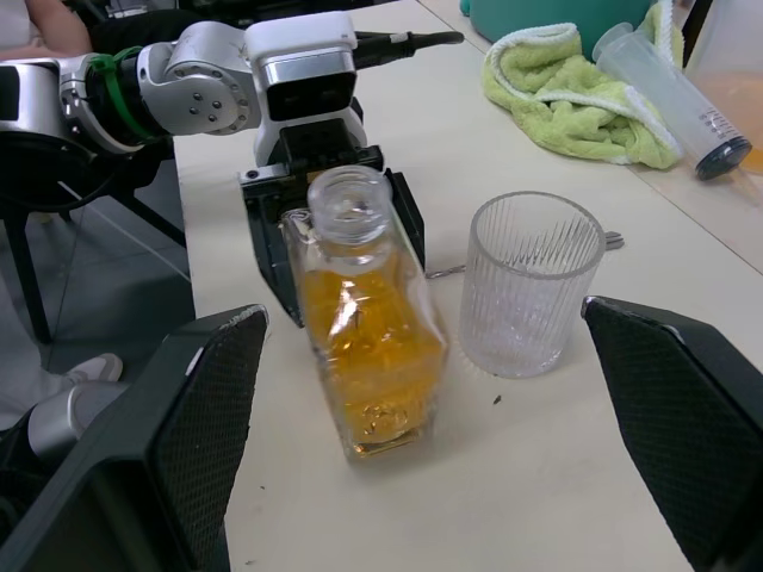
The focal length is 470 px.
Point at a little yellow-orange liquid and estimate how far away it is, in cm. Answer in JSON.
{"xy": [383, 354], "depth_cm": 19.6}
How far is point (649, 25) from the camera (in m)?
0.46
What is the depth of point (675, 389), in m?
0.07
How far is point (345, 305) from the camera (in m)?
0.19
